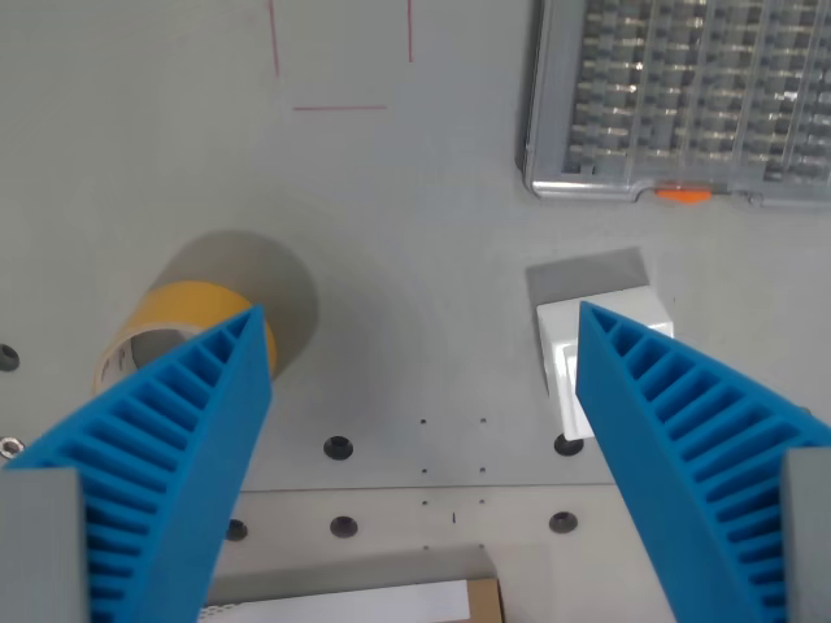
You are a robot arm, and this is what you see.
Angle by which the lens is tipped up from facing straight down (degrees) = 25
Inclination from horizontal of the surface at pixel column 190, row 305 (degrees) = 89
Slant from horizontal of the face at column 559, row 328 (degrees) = 89
